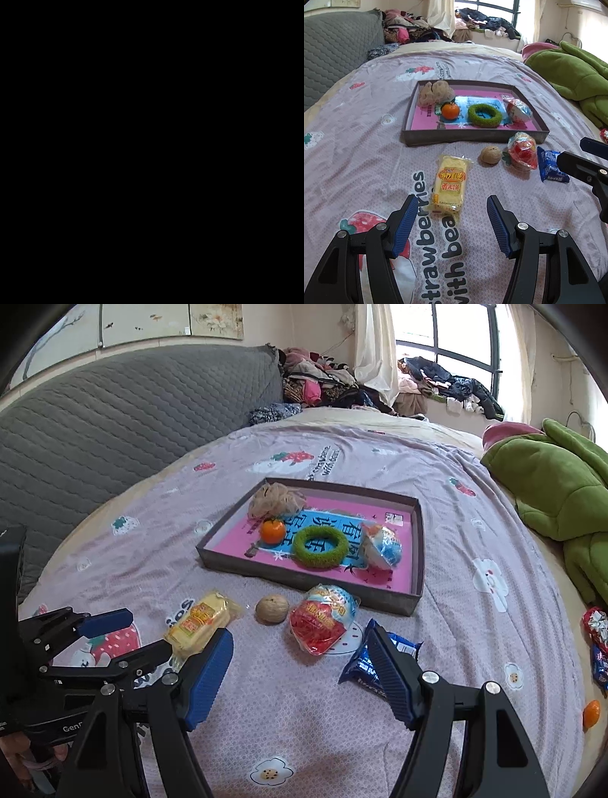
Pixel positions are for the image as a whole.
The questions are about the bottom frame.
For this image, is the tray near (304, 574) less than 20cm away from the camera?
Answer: no
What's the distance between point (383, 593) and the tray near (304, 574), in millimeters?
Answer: around 90mm
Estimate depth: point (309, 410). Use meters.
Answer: around 1.269m
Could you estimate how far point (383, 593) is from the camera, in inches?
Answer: around 9.3in
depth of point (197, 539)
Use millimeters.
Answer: around 361mm
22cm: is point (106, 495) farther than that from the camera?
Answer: yes
